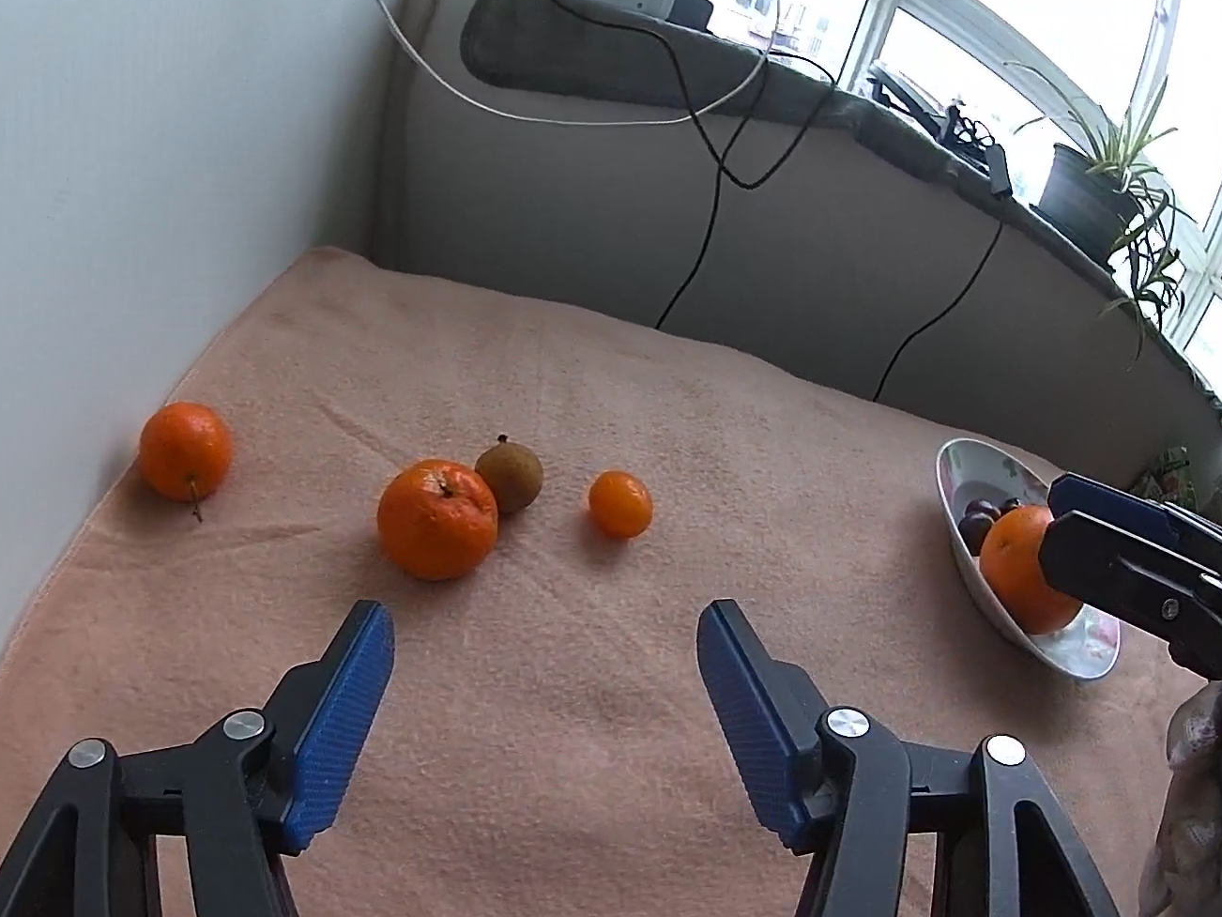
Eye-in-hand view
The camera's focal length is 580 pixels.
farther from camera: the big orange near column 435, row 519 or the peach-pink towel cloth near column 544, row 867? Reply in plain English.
Comparing the big orange near column 435, row 519 with the peach-pink towel cloth near column 544, row 867, the object at greater depth is the big orange.

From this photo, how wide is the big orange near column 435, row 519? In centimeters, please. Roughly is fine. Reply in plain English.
Measured across, the big orange near column 435, row 519 comes to 4 cm.

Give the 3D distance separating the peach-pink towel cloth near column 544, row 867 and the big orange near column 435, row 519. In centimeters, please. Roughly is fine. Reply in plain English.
A straight line from the peach-pink towel cloth near column 544, row 867 to the big orange near column 435, row 519 would be 11 cm long.

